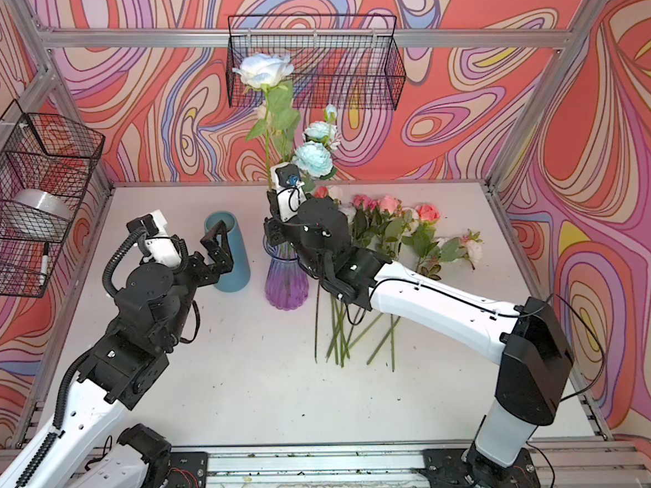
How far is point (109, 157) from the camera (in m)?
1.186
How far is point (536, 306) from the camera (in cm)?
47.7
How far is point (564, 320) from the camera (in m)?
0.980
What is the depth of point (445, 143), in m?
1.188
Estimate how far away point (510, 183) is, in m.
1.222
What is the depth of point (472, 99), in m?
1.082
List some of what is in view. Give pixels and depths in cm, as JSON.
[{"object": "silver tape roll", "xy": [55, 205], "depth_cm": 74.9}]
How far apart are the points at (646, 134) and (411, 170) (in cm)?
58.9
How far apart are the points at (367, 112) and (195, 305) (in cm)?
73.7
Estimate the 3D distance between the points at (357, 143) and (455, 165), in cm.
33.2
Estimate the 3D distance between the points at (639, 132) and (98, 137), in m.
1.070
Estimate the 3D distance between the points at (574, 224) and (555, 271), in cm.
13.8
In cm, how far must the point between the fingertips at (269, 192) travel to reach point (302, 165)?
8.1
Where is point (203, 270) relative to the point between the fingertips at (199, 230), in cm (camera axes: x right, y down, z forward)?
2.3, 5.9, -8.7
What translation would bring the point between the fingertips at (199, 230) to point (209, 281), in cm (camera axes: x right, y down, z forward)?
2.9, 7.7, -7.1
